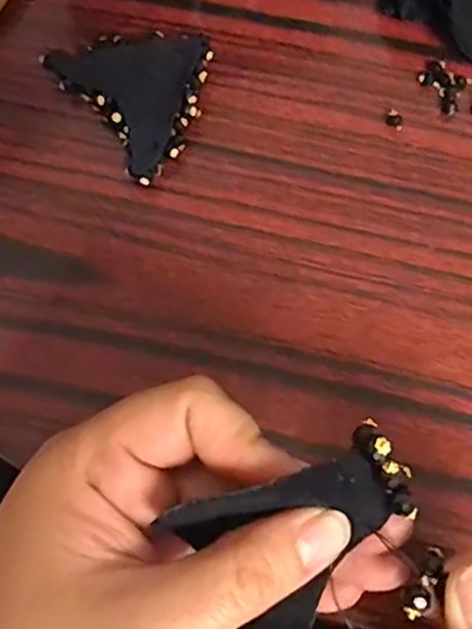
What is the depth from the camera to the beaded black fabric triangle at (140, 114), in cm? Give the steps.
Edge pixels: (40, 61), (212, 59)
Physical span across the line of sight ~ 8.4 cm
Span in pixels = sqrt((212 - 40)**2 + (61 - 59)**2) = 172 px
Focal length ~ 700 px
Depth = focal length * physical span / span in pixels = 700 * 8.4 / 172 = 34.2 cm
